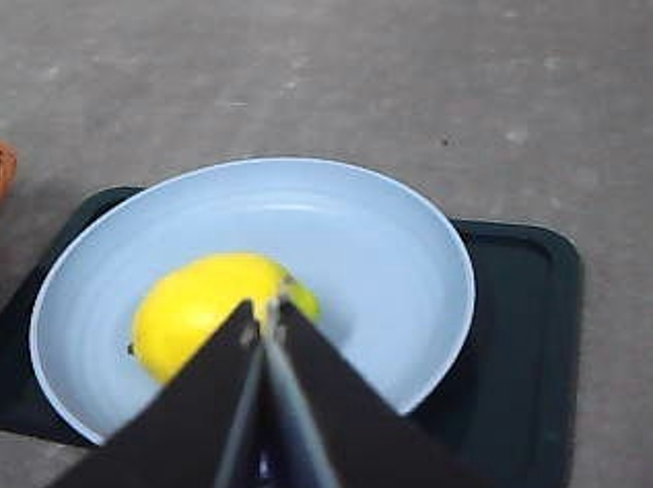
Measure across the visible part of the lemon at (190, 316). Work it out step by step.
True span ~ 6.9 cm
Edge pixels: (133, 341), (288, 275)
Span in pixels = sqrt((288 - 133)**2 + (341 - 275)**2) = 168 px
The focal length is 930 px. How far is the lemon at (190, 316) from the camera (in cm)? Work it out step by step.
Depth = focal length * true span / span in pixels = 930 * 6.9 / 168 = 38.2 cm
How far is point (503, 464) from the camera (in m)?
0.357
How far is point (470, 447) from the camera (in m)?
0.365
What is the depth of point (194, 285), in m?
0.378
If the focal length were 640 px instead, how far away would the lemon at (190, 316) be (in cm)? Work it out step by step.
Depth = focal length * true span / span in pixels = 640 * 6.9 / 168 = 26.3 cm
